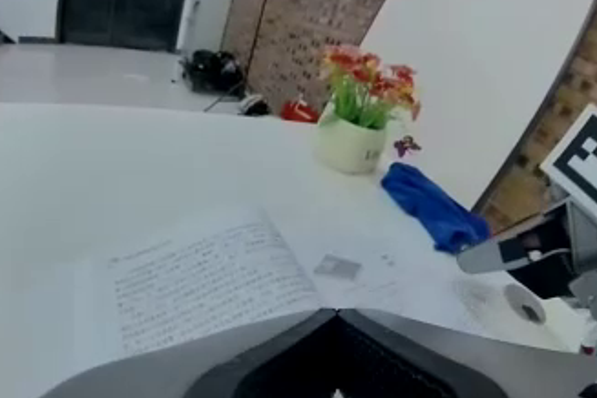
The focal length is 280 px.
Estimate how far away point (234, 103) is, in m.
2.89
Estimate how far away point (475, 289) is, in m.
0.29
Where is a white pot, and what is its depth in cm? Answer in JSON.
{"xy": [351, 148], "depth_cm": 42.4}
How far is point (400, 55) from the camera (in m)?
1.14
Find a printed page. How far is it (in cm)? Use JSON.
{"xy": [221, 272], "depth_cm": 20.8}
